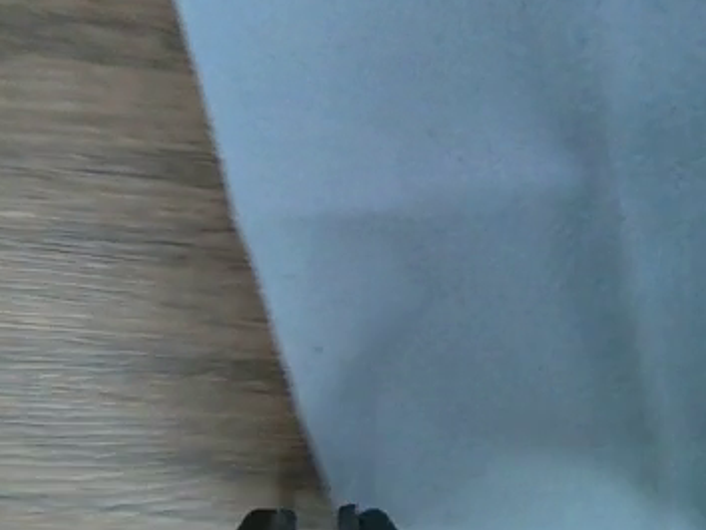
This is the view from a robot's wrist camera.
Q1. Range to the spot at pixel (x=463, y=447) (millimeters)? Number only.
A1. 94

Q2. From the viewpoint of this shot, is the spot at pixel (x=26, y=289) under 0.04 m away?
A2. no

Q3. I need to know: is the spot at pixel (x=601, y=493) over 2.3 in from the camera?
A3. yes

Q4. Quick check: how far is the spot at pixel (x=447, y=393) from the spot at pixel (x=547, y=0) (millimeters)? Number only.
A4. 44

